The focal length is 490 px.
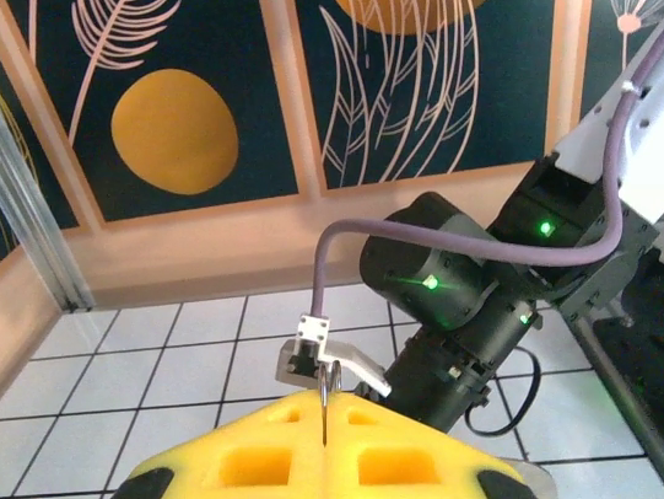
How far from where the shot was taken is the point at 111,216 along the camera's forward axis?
0.74 m

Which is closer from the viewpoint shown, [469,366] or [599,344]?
[469,366]

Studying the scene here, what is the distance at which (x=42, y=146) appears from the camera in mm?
674

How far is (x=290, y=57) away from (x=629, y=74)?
0.42 m

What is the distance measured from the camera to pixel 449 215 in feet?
0.90

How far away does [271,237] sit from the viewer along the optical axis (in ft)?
2.48

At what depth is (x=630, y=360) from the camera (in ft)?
1.65

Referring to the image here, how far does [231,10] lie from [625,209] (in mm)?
498

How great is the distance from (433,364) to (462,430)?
19.6 centimetres

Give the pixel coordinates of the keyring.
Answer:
[325,400]

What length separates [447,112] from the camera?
655 millimetres

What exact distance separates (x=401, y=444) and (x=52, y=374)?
681mm

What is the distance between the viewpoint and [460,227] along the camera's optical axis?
272mm

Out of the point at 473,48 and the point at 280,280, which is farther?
the point at 280,280

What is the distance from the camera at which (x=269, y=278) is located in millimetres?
797

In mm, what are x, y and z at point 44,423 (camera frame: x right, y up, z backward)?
(-336, -203, -555)

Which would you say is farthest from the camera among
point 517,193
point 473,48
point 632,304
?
point 473,48

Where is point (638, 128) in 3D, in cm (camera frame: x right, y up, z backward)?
(17.2, 6.8, -27.4)
